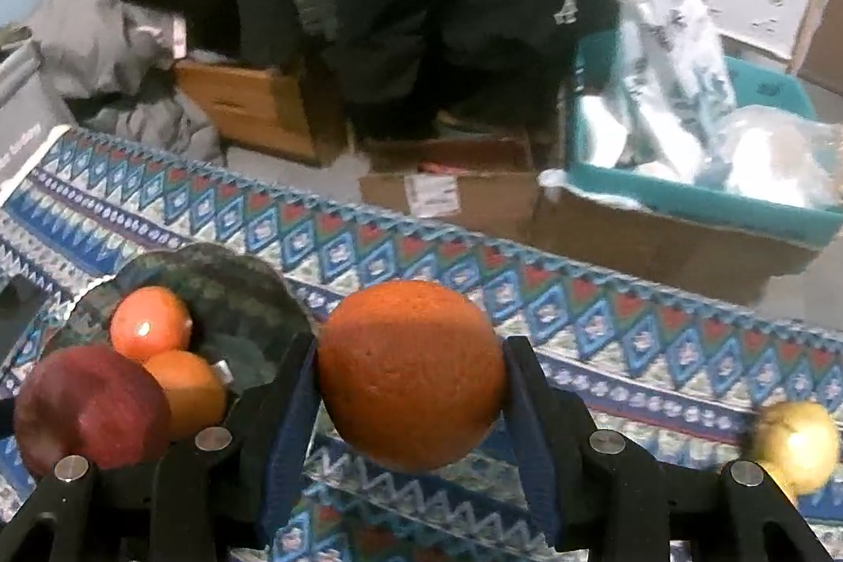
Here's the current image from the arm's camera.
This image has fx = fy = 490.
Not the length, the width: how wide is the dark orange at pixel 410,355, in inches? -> About 1.6 inches.
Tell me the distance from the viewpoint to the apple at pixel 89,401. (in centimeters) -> About 14.7 centimeters.
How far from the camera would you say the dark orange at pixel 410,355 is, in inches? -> About 3.8 inches.
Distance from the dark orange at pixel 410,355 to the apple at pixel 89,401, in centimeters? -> About 13.8 centimeters.
